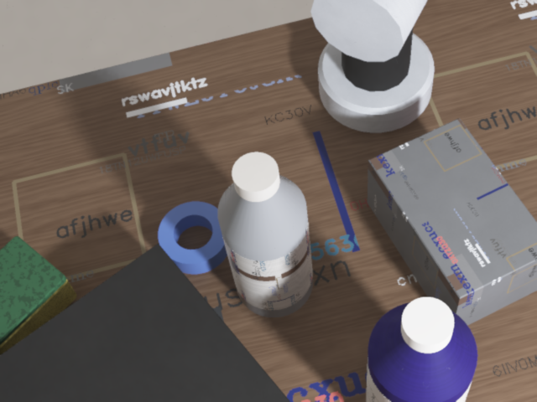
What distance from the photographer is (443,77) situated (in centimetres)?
82.7

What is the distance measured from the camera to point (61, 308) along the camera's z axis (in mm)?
737

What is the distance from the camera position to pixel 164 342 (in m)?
0.669

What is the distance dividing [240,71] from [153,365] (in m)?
0.307

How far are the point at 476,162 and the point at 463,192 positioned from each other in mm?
28

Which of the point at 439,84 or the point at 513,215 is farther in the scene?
the point at 439,84

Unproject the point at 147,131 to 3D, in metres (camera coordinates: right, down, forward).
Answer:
(-0.108, -0.062, 0.824)

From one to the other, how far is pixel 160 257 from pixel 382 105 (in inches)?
8.93

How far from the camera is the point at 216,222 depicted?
2.462 ft

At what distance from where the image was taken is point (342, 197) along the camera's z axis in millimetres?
774

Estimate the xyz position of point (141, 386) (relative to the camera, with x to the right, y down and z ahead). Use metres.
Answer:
(-0.090, 0.131, 0.654)

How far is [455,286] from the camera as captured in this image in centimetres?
65.4

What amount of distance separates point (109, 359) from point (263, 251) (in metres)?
0.143

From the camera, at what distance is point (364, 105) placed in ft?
2.548

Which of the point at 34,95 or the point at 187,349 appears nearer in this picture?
the point at 187,349

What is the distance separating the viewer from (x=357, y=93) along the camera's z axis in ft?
2.569

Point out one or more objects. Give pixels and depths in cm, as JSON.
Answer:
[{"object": "bottle", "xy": [266, 237], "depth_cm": 61.9}]
